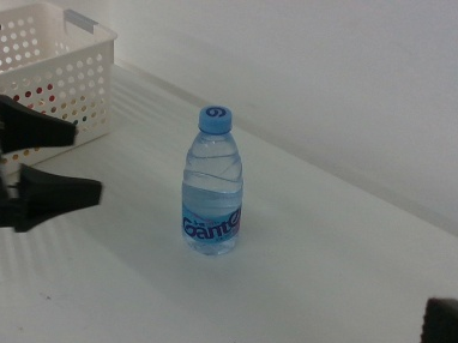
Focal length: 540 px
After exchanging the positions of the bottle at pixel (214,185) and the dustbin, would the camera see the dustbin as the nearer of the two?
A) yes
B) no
A)
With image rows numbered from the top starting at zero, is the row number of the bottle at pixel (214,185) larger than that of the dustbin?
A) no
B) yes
B)
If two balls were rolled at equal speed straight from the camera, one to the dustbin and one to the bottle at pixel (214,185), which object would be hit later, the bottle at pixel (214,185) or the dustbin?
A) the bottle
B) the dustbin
B)
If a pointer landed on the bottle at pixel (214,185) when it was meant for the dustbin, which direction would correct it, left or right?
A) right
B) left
B)
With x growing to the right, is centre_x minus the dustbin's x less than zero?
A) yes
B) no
B)
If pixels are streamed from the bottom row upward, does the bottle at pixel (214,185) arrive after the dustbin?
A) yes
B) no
B)
